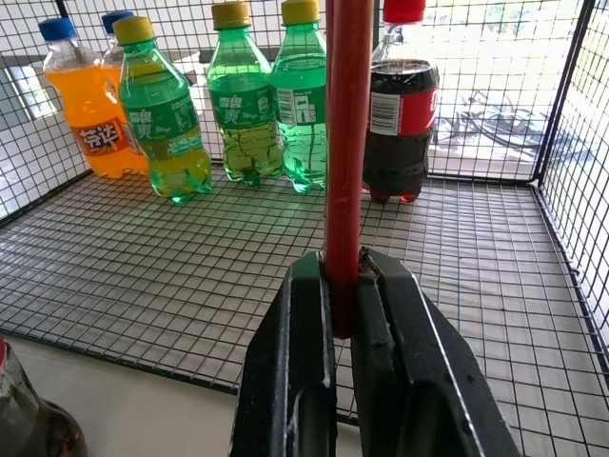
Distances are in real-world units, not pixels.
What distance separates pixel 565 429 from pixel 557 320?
0.225 feet

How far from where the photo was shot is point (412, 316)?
6.7cm

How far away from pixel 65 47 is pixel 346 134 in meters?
0.418

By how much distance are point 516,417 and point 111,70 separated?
1.424 feet

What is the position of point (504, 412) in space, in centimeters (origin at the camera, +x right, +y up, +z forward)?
(9.8, -8.8, 17.8)

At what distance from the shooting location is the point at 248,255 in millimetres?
293

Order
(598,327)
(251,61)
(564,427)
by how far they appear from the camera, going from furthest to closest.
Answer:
(251,61) → (598,327) → (564,427)

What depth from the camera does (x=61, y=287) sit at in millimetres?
278

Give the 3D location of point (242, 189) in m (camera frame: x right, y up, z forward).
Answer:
(-0.058, 0.040, 0.378)

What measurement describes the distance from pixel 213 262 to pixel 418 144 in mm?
183

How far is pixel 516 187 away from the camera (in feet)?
1.109

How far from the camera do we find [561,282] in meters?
0.241

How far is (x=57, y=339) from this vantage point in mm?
236

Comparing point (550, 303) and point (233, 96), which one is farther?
point (233, 96)

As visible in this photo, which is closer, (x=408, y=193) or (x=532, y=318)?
(x=532, y=318)

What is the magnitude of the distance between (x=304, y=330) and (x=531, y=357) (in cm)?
19.2

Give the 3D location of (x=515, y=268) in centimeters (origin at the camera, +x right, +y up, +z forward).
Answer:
(14.8, -2.7, 25.5)

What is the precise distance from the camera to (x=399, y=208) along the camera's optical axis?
1.071ft

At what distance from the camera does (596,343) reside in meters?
0.204

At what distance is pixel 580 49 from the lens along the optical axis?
274mm

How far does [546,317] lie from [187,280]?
236mm

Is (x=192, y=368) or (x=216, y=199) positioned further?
(x=216, y=199)

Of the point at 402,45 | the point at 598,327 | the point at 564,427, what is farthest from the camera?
the point at 402,45
